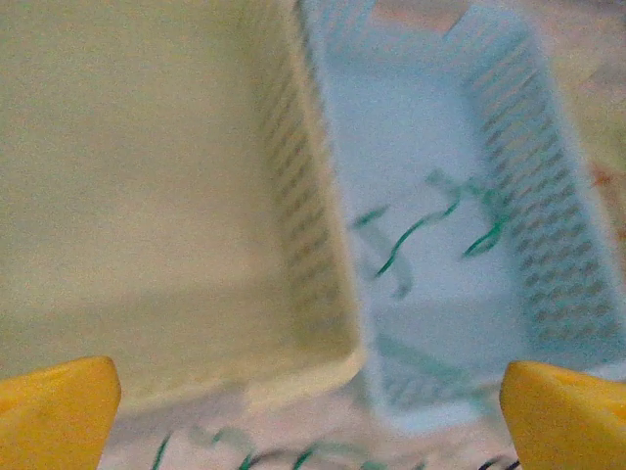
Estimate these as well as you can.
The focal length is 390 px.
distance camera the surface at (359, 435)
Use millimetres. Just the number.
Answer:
260
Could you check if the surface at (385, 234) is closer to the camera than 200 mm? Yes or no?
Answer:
no
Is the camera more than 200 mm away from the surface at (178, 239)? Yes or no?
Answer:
yes
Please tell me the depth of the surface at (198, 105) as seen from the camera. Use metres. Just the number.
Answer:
0.286
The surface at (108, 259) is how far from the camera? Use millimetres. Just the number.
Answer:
236
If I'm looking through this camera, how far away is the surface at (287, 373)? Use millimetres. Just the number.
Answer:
178
